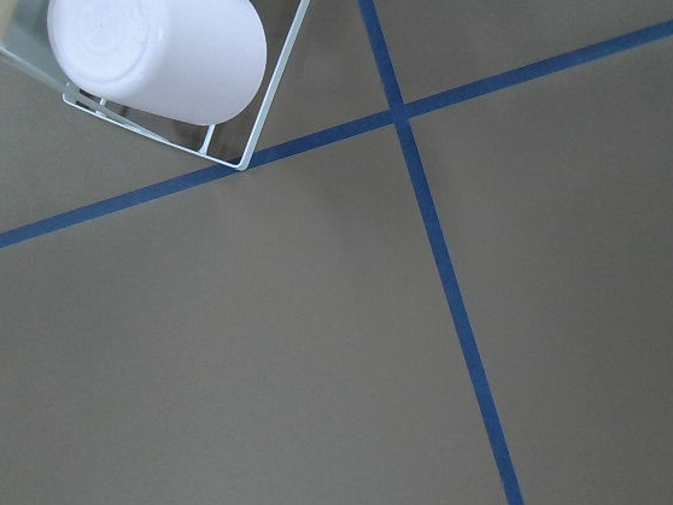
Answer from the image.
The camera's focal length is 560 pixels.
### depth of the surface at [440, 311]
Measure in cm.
Close to 37.2 centimetres.

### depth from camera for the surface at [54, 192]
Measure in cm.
Somewhere near 40.1 centimetres.

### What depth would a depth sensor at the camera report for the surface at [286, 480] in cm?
Maybe 38.2 centimetres.

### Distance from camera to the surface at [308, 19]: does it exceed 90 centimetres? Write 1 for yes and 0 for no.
0

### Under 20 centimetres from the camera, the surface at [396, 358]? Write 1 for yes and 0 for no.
0

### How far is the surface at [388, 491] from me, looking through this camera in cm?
Close to 37.5 centimetres.

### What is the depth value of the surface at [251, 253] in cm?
Somewhere near 38.5 centimetres.

